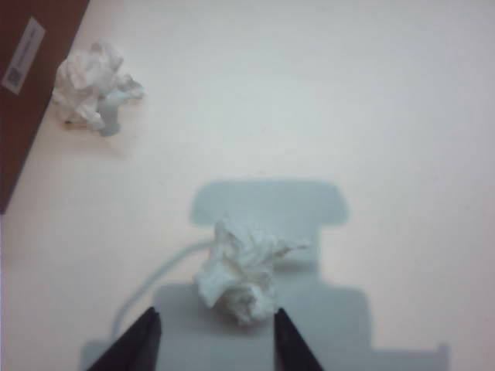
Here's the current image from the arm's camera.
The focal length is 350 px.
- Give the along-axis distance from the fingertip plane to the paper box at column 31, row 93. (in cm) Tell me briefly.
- About 13.7 centimetres, forward only.
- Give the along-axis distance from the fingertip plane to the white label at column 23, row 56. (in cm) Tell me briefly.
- About 13.6 centimetres, forward only.
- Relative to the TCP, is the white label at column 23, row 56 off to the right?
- No.
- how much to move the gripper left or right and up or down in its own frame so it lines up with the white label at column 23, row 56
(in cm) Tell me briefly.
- Go 11.9 centimetres to the left and 4.1 centimetres up.
